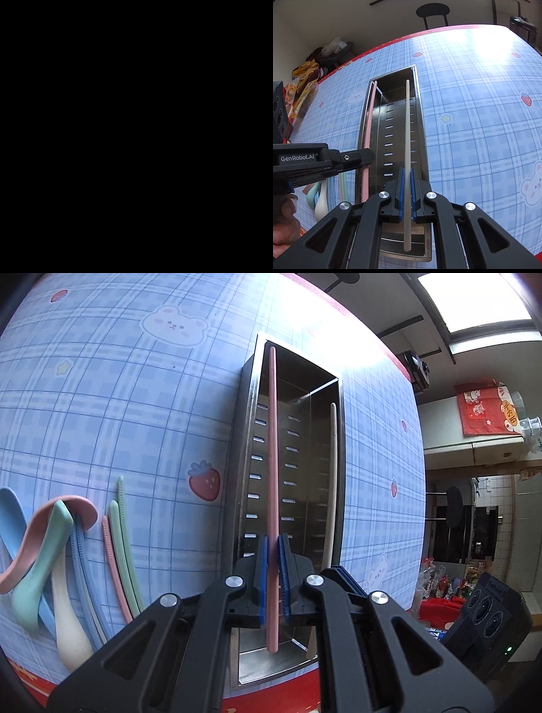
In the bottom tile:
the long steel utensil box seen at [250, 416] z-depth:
0.125 m.
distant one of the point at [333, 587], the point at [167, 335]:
The point at [167, 335].
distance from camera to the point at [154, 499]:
0.128 m.
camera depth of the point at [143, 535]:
0.122 m.
